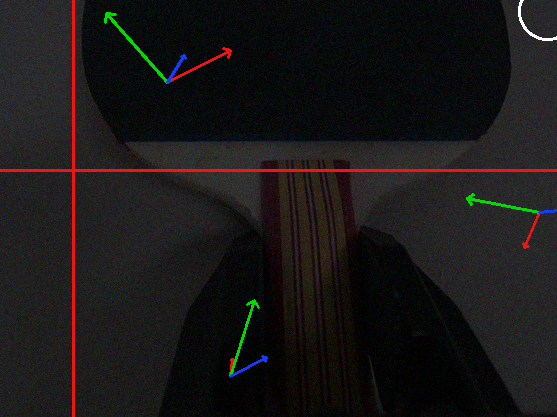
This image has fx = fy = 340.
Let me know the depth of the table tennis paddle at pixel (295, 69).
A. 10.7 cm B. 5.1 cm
A.
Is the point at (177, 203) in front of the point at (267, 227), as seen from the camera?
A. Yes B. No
B.
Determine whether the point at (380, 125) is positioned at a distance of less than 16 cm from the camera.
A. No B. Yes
B.
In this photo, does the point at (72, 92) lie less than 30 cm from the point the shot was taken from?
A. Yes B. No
A.
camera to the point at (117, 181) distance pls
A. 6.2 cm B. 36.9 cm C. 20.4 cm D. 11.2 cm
D.
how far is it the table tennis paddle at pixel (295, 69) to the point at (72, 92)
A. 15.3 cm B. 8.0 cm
B.
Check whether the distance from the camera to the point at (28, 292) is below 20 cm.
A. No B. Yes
B.
